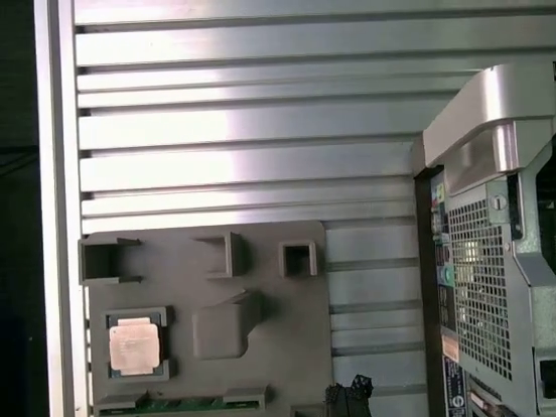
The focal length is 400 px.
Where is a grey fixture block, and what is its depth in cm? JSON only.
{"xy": [223, 326], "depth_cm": 22.7}
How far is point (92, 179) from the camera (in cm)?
37.3
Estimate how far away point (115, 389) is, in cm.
36.0
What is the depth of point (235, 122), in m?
0.38
